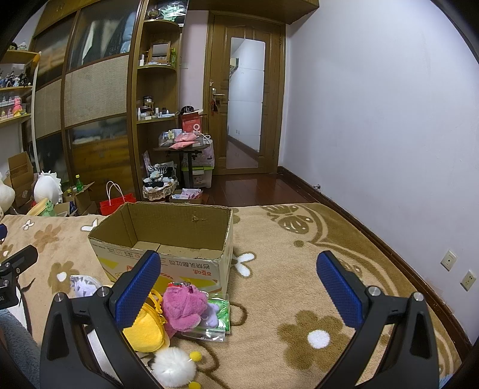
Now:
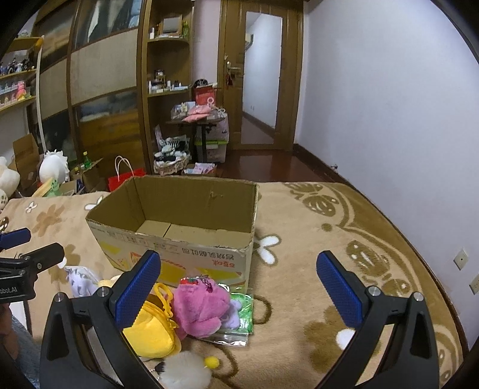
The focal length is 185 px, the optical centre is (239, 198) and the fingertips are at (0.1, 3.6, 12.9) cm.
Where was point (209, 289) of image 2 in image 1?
[190, 290]
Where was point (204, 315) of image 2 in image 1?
[186, 311]
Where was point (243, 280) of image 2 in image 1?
[220, 287]
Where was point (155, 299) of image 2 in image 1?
[148, 301]
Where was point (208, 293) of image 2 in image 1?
[190, 294]
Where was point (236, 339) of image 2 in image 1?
[216, 335]
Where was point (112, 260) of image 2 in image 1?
[109, 274]
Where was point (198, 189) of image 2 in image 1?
[182, 214]
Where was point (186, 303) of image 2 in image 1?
[172, 301]
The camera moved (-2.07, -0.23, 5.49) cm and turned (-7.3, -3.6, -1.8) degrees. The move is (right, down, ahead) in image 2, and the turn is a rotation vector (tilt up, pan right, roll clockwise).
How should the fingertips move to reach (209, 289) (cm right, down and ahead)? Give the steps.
In image 1: (190, 290)
Lens distortion: too large to triangulate
Estimated depth: about 15.8 cm
Right of the camera: about -2.8 cm
Down from the camera: about 8.6 cm
From the fingertips = (right, down, depth) - fingertips = (-2.8, 8.6, 15.8) - (0.1, 3.6, 12.9) = (-2.9, 5.0, 2.9) cm
Between the fingers? no
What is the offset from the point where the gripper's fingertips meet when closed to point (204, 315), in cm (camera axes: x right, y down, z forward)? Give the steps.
In image 1: (186, 311)
Lens distortion: too large to triangulate
Estimated depth: about 14.3 cm
Right of the camera: about -3.2 cm
Down from the camera: about 10.7 cm
From the fingertips = (right, down, depth) - fingertips = (-3.2, 10.7, 14.3) - (0.1, 3.6, 12.9) = (-3.3, 7.1, 1.4) cm
Between the fingers? no
